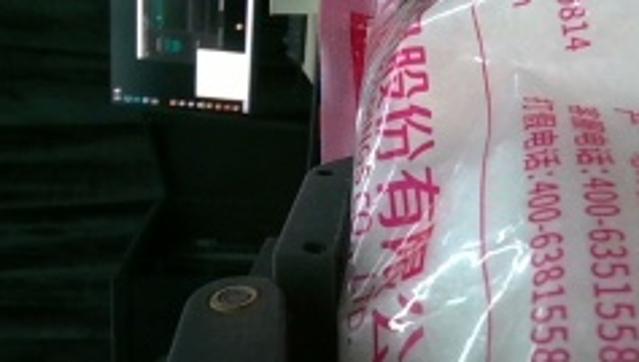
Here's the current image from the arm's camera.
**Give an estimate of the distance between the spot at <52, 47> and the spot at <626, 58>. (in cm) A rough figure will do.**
approx 239 centimeters

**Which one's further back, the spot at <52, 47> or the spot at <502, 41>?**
The spot at <52, 47> lies farther out.

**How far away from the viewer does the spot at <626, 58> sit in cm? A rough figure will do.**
It's about 9 centimeters away.

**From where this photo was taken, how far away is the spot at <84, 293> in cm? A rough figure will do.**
Roughly 241 centimeters from the viewpoint.

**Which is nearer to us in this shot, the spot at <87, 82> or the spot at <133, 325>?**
That would be the spot at <133, 325>.

